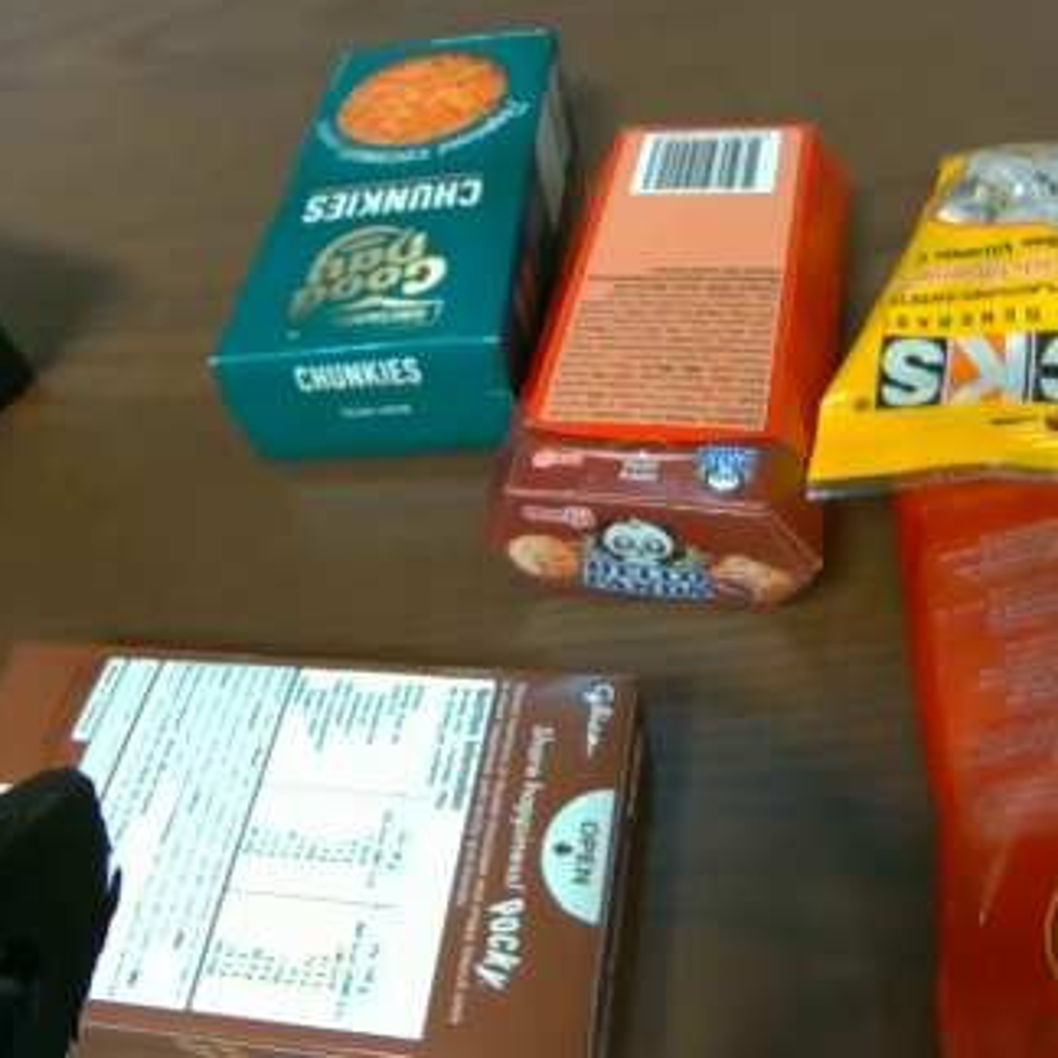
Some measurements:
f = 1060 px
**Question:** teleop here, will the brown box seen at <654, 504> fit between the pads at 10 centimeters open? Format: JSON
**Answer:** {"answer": true}

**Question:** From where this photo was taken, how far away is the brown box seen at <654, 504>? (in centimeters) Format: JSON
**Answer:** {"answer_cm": 23}

